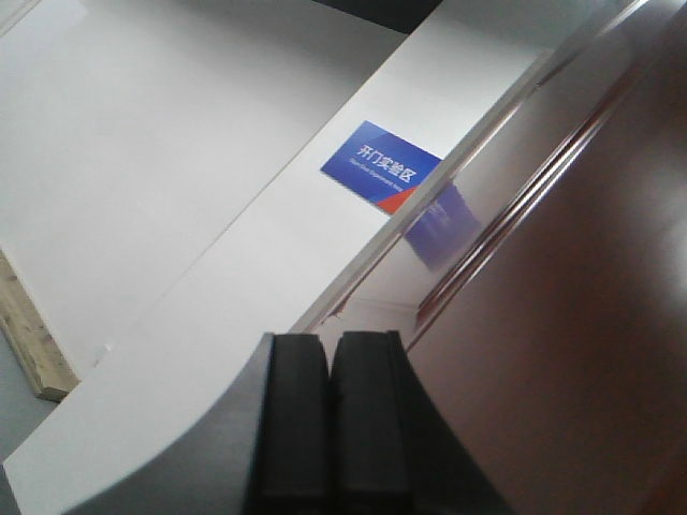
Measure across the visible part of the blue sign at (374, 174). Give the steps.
True size ≈ 30.0 cm
Endpoints: (360, 197), (398, 136)
Size in the image = √((398 - 360)² + (197 - 136)²) = 72 px
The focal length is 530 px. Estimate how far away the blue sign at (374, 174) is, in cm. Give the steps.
Depth = focal length × true size / size in the image = 530 × 30.0 / 72 = 220.8 cm
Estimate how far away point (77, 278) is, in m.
3.364
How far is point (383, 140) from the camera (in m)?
2.171
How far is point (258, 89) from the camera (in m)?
3.525
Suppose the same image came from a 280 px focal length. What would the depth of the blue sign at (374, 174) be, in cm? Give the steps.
Depth = focal length × true size / size in the image = 280 × 30.0 / 72 = 116.7 cm
